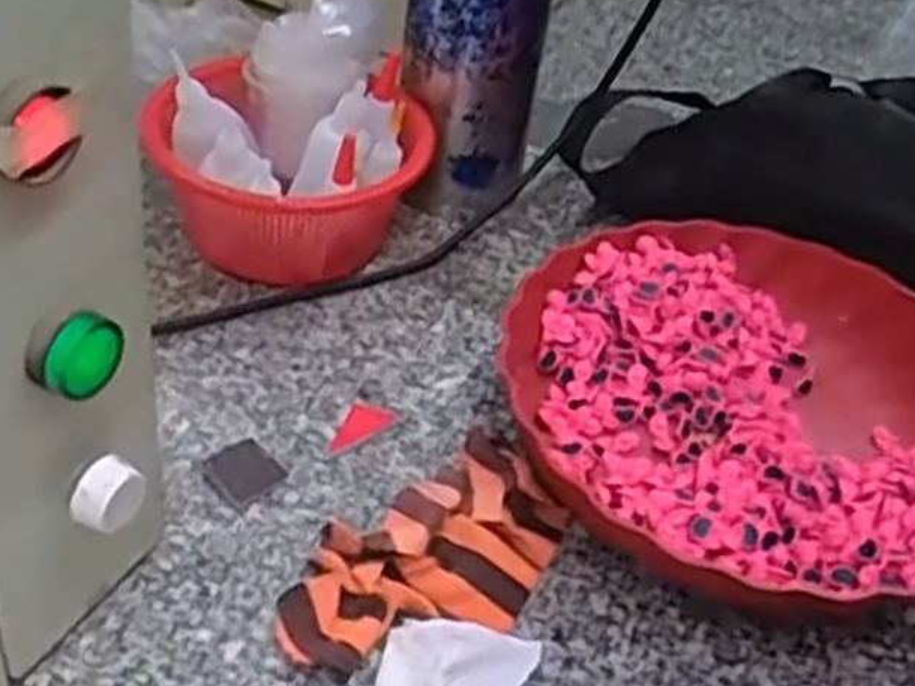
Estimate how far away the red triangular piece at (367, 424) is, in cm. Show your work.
Edge pixels: (329, 450), (393, 411)
Actual size ≈ 3.5 cm
Size in pixels = √((393 - 329)² + (450 - 411)²) = 75 px
Focal length ≈ 1170 px
Depth = focal length × actual size / size in pixels = 1170 × 3.5 / 75 = 54.6 cm
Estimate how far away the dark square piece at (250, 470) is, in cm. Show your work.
Edge pixels: (223, 447), (265, 496)
Actual size ≈ 2.9 cm
Size in pixels = √((265 - 223)² + (496 - 447)²) = 65 px
Depth = focal length × actual size / size in pixels = 1170 × 2.9 / 65 = 52.2 cm
